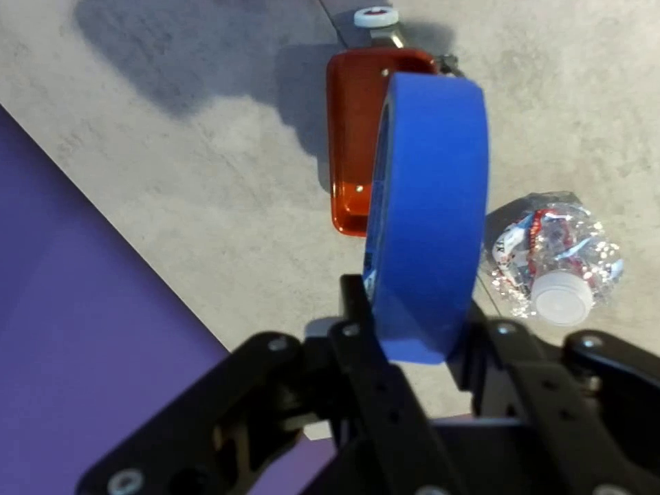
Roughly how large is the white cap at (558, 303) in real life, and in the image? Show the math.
Physical span ≈ 2.8 cm
Edge pixels: (549, 322), (573, 274)
Span in the image = √((573 - 549)² + (322 - 274)²) = 54 px
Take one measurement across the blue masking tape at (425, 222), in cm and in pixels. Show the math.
Physical span ≈ 8.4 cm
Edge pixels: (411, 360), (441, 76)
Span in the image = √((441 - 411)² + (360 - 76)²) = 286 px
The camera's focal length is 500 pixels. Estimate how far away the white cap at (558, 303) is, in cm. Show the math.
Depth = focal length × physical span / span in the image = 500 × 2.8 / 54 = 25.9 cm
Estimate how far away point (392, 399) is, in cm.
9.3
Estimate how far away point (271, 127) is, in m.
0.30
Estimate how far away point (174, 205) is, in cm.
35.4
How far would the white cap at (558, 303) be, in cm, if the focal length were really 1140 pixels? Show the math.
Depth = focal length × physical span / span in the image = 1140 × 2.8 / 54 = 59.1 cm
